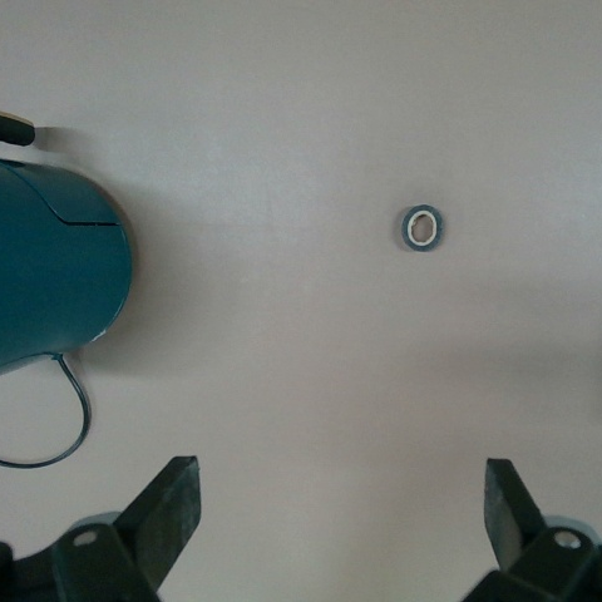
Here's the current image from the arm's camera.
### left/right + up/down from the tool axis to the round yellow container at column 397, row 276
No round yellow container in view, so I can't say.

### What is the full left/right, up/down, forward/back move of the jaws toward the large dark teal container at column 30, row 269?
Left by 29.5 cm, up by 7.2 cm, forward by 27.2 cm

